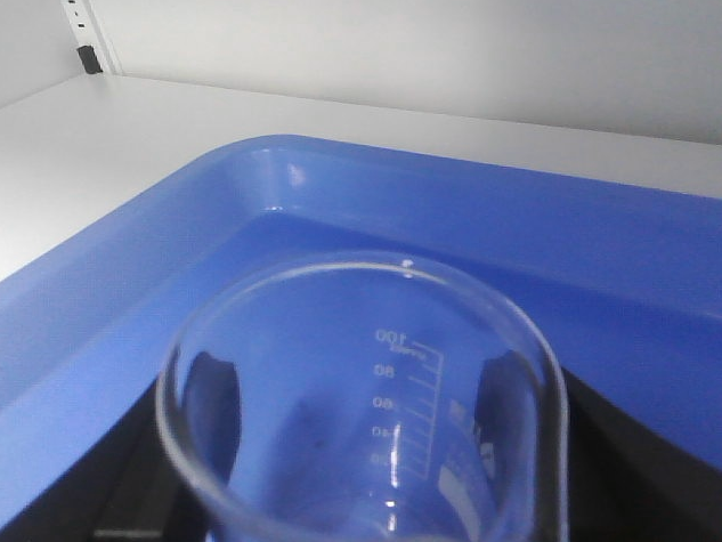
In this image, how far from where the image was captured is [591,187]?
7.81 inches

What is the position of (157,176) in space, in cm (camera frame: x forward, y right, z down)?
(31.6, -11.4, -5.3)

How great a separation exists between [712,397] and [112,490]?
164 mm

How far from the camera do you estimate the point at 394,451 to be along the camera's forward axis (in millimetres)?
120

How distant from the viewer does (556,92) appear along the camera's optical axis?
0.301 meters

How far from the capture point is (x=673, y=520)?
6.3cm

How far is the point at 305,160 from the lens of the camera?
25.1 cm

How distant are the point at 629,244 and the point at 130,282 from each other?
18.6 centimetres

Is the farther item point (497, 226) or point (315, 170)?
point (315, 170)

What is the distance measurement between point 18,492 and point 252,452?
4.07 inches

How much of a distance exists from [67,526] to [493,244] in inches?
7.08

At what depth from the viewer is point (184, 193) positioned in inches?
9.49

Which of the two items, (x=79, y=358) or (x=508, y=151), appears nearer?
(x=79, y=358)

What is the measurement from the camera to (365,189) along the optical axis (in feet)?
0.789

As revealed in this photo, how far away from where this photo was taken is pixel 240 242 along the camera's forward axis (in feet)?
0.829

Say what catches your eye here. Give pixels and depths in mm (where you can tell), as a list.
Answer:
- beaker (361,397)
- blue tray (167,282): 235 mm

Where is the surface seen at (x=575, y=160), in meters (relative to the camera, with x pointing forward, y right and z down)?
(0.278, 0.106, -0.055)

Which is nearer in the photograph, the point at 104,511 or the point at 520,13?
the point at 104,511
